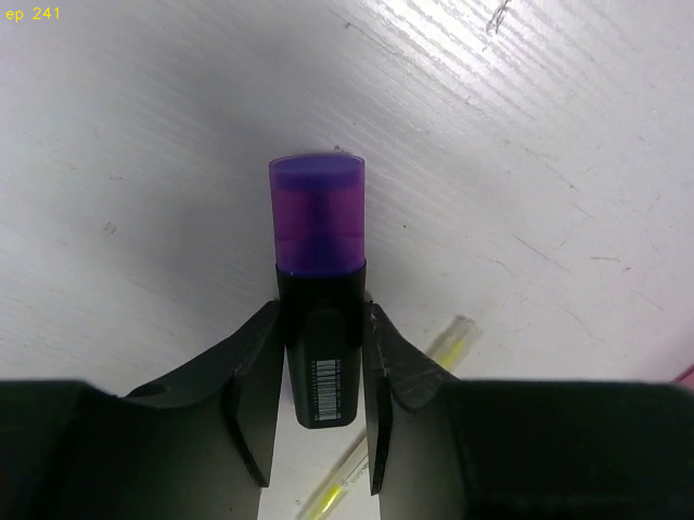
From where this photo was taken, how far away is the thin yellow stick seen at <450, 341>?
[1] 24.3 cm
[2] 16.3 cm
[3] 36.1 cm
[2]

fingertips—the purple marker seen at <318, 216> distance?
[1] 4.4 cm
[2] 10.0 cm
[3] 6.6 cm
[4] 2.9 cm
[1]

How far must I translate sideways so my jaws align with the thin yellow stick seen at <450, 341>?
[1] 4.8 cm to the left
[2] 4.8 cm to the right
[2]

